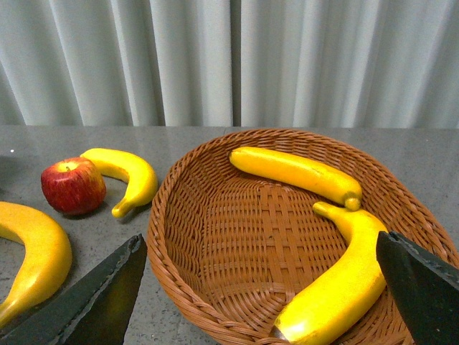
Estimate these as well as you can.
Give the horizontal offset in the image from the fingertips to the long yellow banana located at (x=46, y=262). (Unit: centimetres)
It comes to 17.8 centimetres to the left.
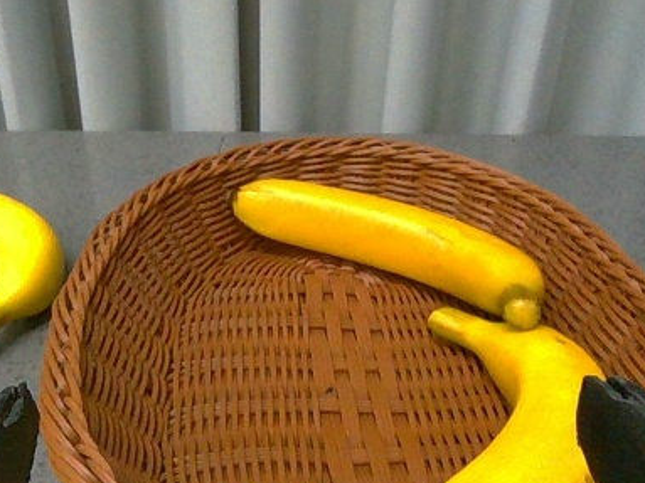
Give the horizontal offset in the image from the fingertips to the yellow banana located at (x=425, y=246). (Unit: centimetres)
It comes to 9.7 centimetres to the right.
